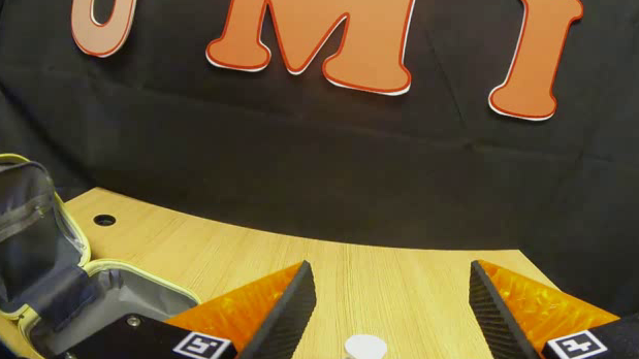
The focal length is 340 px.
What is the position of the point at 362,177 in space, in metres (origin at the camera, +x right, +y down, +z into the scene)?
(0.078, -0.003, 0.595)

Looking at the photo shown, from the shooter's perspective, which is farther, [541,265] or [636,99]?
[541,265]

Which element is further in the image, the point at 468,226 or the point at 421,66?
the point at 468,226

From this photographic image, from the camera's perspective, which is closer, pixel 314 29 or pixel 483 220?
pixel 314 29

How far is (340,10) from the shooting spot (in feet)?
1.461

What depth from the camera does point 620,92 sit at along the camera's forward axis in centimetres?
44.7

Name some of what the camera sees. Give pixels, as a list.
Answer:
- suitcase [81, 308]
- raised lid [5, 236]

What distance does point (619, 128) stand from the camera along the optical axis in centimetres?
48.2

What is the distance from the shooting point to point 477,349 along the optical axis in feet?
1.341

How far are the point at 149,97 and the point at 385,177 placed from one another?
47.9 centimetres

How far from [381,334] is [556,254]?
524mm

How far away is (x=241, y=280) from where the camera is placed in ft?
1.774

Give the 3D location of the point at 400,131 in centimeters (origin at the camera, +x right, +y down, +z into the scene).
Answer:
(13.5, -9.1, 54.0)

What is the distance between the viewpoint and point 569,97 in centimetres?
47.3

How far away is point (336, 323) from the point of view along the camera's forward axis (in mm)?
470

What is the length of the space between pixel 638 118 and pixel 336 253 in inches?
29.35

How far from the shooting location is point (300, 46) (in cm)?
48.1

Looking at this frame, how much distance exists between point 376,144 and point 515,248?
0.452 meters
